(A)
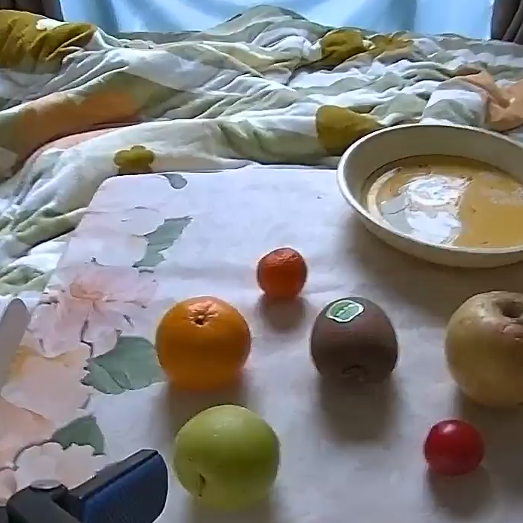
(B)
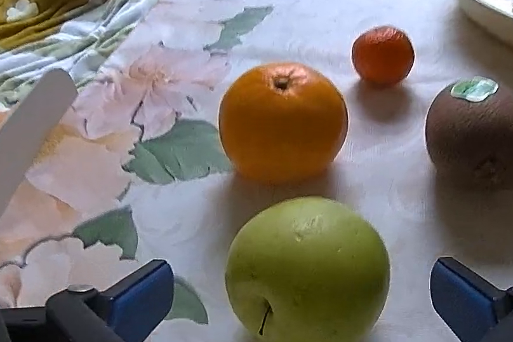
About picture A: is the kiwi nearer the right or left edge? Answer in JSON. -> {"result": "right"}
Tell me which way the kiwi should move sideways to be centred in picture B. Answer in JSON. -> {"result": "left"}
